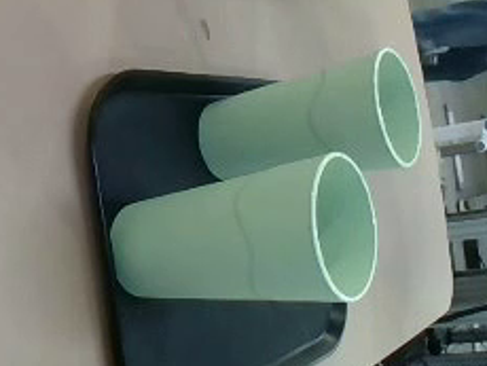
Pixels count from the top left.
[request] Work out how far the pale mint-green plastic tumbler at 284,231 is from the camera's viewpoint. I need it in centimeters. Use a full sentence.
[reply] The z-distance from the camera to the pale mint-green plastic tumbler at 284,231 is 40.9 centimeters.
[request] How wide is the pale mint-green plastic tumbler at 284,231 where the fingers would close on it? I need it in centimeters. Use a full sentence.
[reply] To fit around the pale mint-green plastic tumbler at 284,231, the fingers should spread 7.2 centimeters.
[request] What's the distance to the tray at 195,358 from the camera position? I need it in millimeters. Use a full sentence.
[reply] Relative to the camera, the tray at 195,358 sits at a depth of 569 millimeters.
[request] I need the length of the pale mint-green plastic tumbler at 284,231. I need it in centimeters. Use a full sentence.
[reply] Physically, the pale mint-green plastic tumbler at 284,231 is about 16.9 centimeters in length.
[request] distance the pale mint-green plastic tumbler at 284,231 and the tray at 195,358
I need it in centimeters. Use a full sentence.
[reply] Measured in 3D, the distance from the pale mint-green plastic tumbler at 284,231 to the tray at 195,358 is 19.2 centimeters.
